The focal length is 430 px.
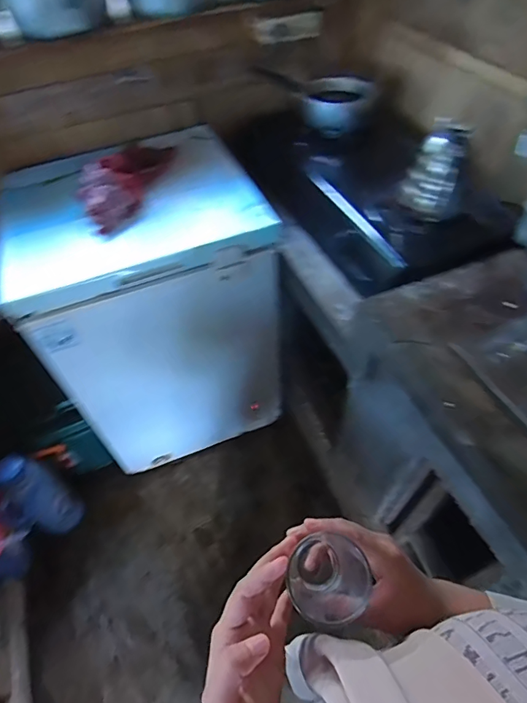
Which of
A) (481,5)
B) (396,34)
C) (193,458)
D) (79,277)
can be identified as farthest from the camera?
(193,458)

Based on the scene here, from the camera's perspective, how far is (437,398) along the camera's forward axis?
0.630 metres

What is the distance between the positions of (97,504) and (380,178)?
1.303 metres

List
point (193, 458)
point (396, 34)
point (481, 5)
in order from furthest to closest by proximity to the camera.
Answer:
point (193, 458) > point (396, 34) > point (481, 5)

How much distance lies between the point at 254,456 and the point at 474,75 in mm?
1218

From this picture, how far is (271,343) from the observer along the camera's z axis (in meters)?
1.318

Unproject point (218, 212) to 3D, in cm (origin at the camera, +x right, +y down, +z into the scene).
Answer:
(-10.1, -30.4, 95.5)

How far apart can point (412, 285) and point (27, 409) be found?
1.308 meters

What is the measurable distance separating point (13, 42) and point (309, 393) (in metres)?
1.196

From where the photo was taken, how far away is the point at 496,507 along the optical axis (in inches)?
22.73

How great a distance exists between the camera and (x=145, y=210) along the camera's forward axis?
37.94 inches

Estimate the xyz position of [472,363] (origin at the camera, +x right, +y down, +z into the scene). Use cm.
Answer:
(31.1, 1.9, 64.9)

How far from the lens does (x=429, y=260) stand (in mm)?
882

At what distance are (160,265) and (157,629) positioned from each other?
100.1 cm

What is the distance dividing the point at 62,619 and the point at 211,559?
1.440 feet

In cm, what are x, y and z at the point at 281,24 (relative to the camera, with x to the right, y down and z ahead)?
(4.8, -86.3, 116.6)

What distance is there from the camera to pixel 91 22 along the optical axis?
3.218 feet

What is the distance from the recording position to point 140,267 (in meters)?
0.886

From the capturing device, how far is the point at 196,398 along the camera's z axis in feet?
4.450

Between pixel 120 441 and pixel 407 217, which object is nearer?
pixel 407 217

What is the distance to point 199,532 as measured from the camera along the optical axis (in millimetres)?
1339

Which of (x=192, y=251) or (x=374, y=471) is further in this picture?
(x=374, y=471)

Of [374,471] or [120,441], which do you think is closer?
[374,471]
